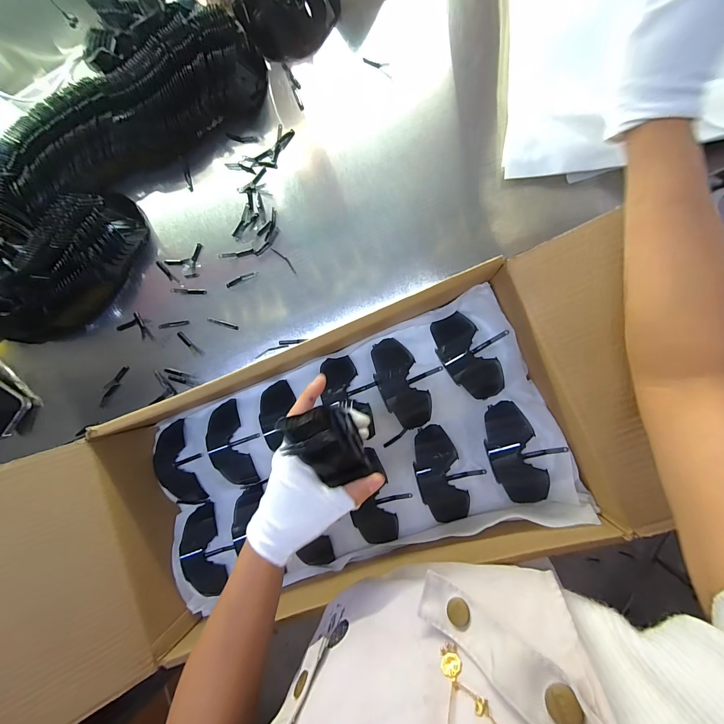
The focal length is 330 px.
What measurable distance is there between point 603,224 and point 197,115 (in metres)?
0.545

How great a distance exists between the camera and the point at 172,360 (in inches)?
19.15

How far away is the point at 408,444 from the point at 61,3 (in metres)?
0.823

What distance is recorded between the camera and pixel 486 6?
0.538 meters

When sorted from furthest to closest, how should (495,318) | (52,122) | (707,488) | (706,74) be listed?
(52,122), (495,318), (706,74), (707,488)

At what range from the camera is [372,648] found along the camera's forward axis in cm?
23.4

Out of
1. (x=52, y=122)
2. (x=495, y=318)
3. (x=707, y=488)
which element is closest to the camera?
(x=707, y=488)

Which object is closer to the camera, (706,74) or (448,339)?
(706,74)

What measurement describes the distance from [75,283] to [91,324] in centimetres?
7.3

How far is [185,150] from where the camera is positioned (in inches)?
19.31

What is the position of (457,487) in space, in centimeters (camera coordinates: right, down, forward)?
(12.7, 16.7, 43.3)

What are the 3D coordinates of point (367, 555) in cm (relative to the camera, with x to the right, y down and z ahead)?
(0.8, 27.4, 46.2)

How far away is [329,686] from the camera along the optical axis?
0.221 metres

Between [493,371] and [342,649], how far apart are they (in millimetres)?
353

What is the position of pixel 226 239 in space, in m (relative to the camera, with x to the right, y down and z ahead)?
(-0.198, -0.180, 0.478)

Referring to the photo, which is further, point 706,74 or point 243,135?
point 243,135

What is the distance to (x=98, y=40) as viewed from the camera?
0.488 meters

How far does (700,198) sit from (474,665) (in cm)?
36.0

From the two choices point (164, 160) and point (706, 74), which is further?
point (164, 160)

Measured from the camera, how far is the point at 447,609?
219 millimetres

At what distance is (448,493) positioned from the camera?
43.6cm

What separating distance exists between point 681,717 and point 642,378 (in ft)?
0.780

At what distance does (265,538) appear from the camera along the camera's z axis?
0.274m
